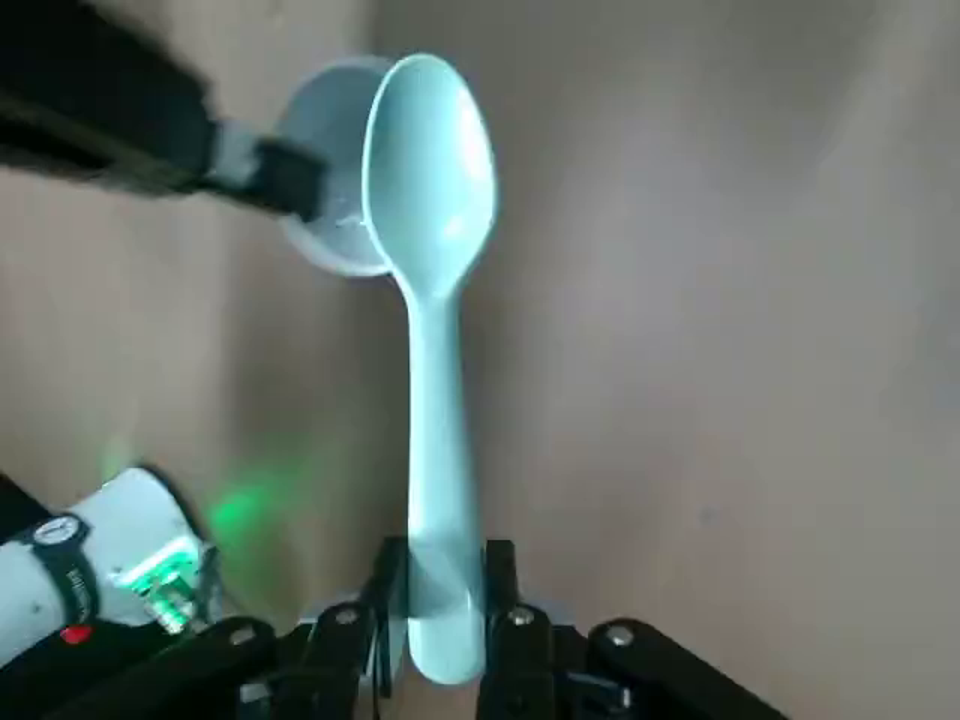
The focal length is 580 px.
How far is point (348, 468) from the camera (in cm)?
53.8
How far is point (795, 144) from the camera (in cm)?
28.4
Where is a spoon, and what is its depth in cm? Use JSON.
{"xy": [428, 156], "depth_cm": 16.5}
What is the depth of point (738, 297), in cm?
32.2
